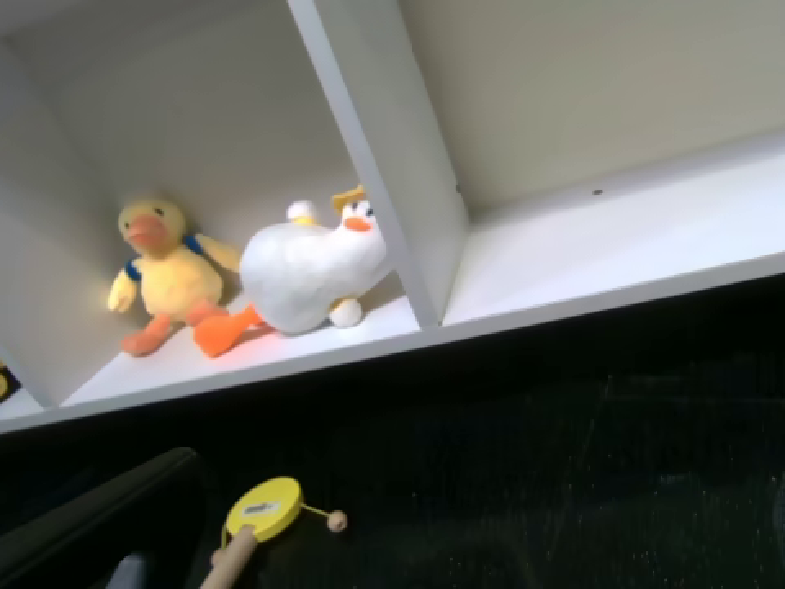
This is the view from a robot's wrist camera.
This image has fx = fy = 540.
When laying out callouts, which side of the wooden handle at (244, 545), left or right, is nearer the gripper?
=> right
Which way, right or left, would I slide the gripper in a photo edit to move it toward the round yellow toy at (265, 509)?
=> left
